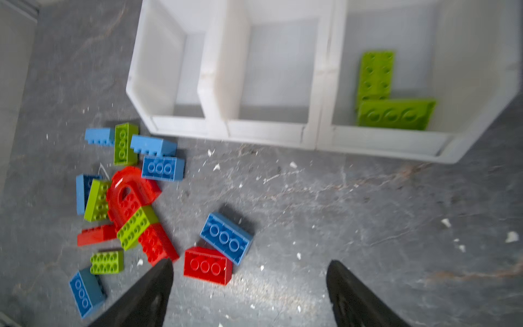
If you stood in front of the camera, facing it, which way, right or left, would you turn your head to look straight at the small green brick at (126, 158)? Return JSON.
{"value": "right"}
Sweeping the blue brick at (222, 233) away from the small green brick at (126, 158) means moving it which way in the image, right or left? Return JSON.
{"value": "right"}
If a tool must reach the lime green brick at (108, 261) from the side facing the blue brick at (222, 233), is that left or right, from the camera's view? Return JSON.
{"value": "right"}
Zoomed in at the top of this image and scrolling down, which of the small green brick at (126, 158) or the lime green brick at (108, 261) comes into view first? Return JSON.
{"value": "the small green brick"}
